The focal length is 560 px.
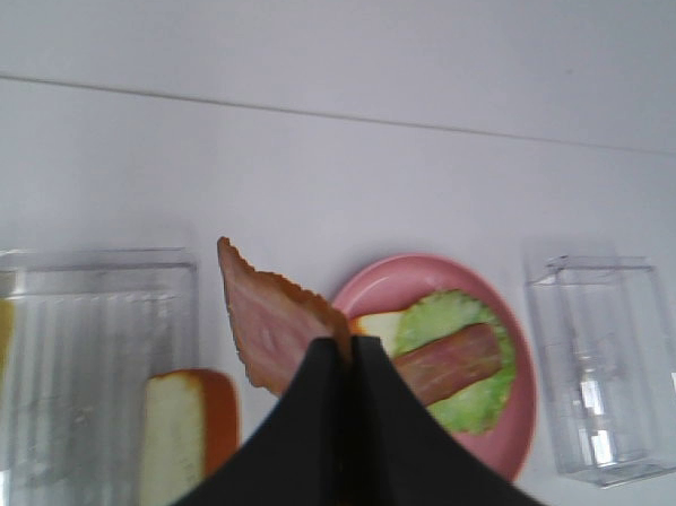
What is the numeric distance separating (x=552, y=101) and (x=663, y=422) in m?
0.367

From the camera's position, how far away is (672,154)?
0.713 meters

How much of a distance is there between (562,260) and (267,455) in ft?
1.634

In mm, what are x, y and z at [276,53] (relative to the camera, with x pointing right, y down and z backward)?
(-57, -185, -511)

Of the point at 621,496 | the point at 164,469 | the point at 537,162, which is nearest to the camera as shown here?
the point at 164,469

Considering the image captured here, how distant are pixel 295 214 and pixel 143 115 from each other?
145mm

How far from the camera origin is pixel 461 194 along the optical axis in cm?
55.4

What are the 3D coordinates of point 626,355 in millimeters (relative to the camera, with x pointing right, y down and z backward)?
(299, 105, -585)

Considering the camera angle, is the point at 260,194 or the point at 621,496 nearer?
the point at 260,194

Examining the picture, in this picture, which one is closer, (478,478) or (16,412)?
(478,478)

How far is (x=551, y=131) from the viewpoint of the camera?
2.080ft

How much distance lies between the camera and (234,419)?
280 millimetres

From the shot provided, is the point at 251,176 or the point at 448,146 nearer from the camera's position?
the point at 251,176

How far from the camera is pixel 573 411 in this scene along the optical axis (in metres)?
0.537

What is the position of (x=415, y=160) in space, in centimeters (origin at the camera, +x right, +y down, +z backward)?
(7.6, -9.0, -54.3)

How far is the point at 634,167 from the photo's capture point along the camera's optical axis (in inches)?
26.60

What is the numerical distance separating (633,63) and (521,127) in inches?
9.87

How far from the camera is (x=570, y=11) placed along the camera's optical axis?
28.11 inches

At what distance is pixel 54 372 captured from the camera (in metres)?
0.372

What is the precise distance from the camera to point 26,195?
394 mm

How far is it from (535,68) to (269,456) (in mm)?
673

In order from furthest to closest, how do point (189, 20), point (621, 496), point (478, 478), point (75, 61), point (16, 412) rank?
1. point (621, 496)
2. point (189, 20)
3. point (75, 61)
4. point (16, 412)
5. point (478, 478)

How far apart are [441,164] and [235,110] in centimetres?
20.9
